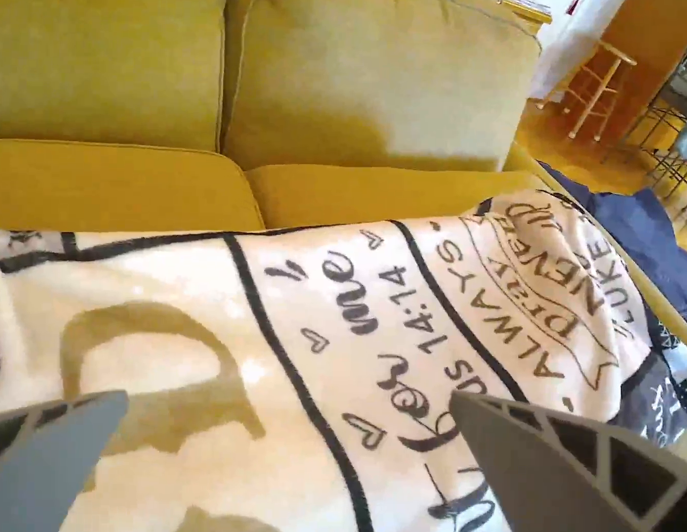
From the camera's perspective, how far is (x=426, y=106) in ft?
2.75

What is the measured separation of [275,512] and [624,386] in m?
0.38

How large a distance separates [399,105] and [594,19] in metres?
3.30

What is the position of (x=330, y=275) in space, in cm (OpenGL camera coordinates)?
(-0.9, -0.9, -43.3)

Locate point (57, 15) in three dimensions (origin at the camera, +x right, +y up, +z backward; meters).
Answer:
(-0.323, 0.289, -0.505)

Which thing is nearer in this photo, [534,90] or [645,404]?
[645,404]

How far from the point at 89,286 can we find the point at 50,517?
0.29 meters

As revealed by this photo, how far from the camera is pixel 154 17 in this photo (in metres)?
0.57

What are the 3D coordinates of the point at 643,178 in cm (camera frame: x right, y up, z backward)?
(215.1, 61.9, -352.3)

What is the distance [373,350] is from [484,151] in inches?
26.57

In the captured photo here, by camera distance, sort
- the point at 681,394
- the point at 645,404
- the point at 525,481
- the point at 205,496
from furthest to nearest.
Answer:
1. the point at 681,394
2. the point at 645,404
3. the point at 205,496
4. the point at 525,481

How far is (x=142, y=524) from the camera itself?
0.24 m

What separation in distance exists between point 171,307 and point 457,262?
0.941ft

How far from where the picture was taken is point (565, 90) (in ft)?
11.92

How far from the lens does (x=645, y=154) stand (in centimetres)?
375.6

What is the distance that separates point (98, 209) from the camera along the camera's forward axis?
46.7 cm

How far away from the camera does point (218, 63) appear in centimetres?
67.1

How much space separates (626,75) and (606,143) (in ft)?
1.59

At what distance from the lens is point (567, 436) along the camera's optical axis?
0.09 metres

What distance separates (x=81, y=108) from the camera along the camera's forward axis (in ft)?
1.82

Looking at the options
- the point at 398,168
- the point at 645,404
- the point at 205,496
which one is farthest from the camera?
the point at 398,168

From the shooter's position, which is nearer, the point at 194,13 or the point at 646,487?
the point at 646,487

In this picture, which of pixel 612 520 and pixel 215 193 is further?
pixel 215 193
